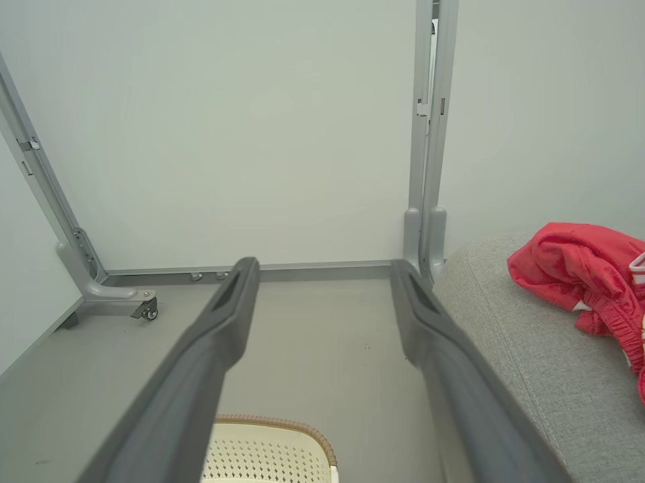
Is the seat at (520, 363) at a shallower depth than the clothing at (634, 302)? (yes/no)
no

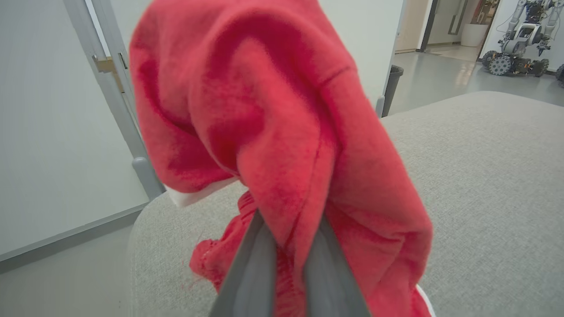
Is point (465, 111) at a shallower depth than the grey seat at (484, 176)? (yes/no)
no

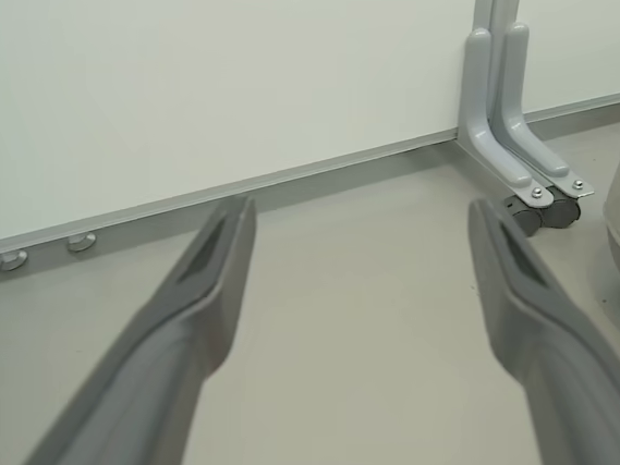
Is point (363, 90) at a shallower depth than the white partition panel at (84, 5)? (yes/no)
no

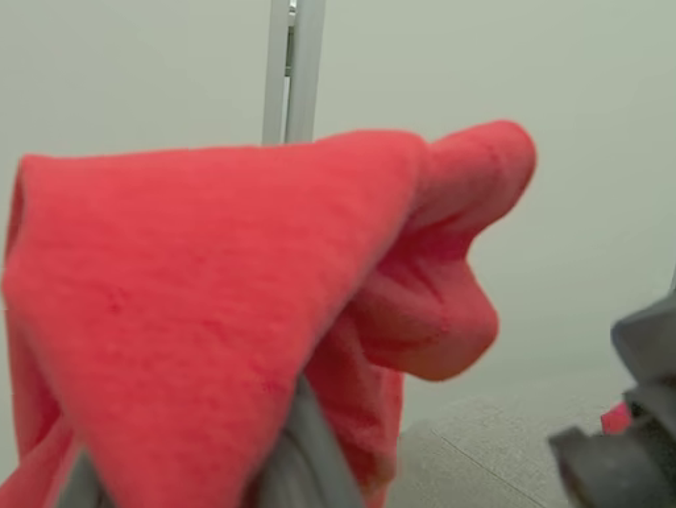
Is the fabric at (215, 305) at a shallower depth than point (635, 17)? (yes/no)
yes

